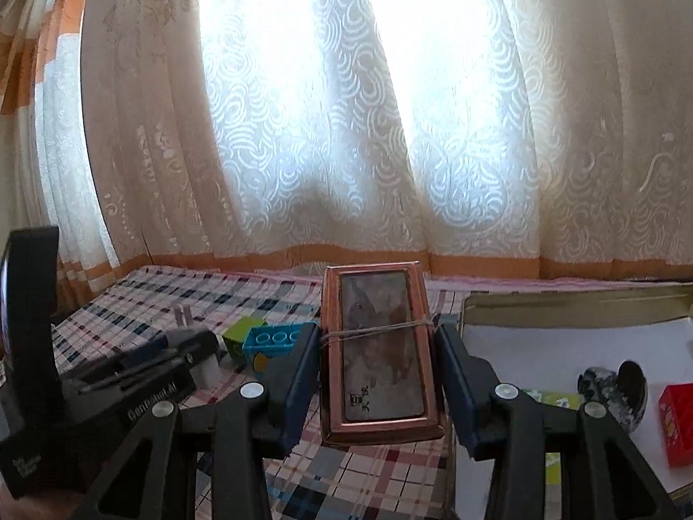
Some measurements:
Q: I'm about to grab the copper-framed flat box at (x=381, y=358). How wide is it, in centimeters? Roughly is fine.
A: 4 cm.
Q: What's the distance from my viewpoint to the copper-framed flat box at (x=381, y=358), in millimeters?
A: 103 mm.
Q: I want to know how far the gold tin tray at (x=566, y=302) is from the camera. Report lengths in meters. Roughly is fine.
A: 0.25 m.
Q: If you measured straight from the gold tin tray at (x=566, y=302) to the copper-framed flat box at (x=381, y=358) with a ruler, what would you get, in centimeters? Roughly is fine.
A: 22 cm.
